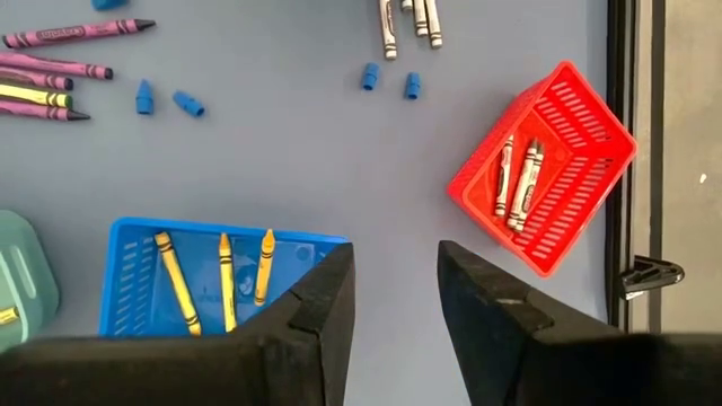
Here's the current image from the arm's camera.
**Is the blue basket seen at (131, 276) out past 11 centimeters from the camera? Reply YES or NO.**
YES

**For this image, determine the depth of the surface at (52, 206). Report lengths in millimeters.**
256 millimeters

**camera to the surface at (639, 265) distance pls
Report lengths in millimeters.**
392 millimeters

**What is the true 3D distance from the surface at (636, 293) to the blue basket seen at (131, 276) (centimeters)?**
47.0 centimeters

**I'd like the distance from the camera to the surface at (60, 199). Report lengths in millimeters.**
257 millimeters

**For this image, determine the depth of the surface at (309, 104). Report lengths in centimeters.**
30.1 centimeters

